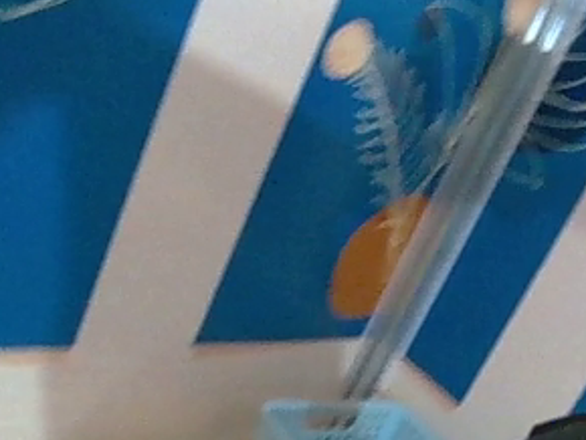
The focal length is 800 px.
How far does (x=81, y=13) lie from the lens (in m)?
0.55

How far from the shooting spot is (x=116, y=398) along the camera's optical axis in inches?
28.94

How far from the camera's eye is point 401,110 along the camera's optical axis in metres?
0.78

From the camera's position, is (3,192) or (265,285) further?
(265,285)

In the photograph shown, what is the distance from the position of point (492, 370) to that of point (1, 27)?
1.943 ft

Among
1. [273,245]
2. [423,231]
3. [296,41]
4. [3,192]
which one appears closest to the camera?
[3,192]

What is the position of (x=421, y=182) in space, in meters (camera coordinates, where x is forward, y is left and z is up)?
(0.861, -0.139, 0.040)

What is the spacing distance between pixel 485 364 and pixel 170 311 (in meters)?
0.36

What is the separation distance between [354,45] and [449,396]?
417mm

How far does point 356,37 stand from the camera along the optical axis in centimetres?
70.0

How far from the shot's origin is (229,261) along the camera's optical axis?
0.74 metres

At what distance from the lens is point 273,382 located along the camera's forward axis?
0.87 m

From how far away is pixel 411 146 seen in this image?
32.18 inches

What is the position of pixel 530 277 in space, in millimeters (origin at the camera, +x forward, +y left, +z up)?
(834, -255, -61)

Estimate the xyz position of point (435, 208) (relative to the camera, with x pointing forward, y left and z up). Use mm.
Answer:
(890, -160, 12)

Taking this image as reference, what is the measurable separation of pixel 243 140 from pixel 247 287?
16.1 cm

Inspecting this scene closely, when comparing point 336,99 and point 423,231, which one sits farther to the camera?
point 423,231

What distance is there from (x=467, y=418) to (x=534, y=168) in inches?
11.31

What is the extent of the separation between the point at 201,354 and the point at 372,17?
35.2cm

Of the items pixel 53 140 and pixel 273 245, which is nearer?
pixel 53 140

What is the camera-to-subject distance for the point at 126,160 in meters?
0.62

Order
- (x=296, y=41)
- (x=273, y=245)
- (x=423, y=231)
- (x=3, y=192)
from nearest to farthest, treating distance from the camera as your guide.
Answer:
(x=3, y=192)
(x=296, y=41)
(x=273, y=245)
(x=423, y=231)

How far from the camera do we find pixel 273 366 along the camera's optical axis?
0.86m
